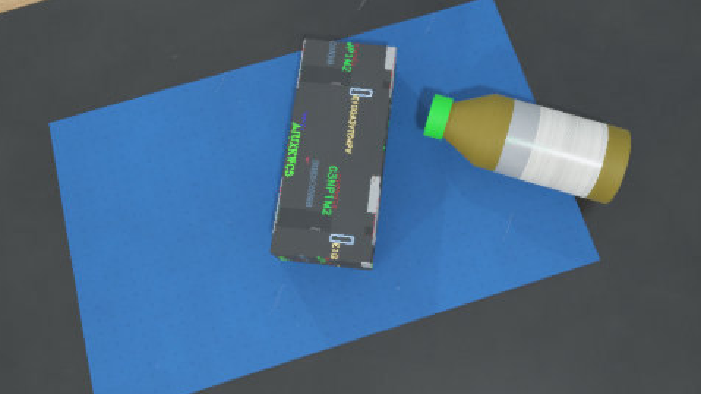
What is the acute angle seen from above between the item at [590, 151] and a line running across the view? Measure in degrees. About 18 degrees.
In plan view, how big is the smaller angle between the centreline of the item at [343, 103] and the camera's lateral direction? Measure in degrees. About 83 degrees.
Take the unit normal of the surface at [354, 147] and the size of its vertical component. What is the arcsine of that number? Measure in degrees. About 90 degrees.
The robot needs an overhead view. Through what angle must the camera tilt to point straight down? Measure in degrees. About 12 degrees.
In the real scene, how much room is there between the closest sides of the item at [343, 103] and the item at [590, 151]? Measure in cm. About 2.6 cm.
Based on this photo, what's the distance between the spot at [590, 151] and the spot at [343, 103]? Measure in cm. About 16.6 cm.
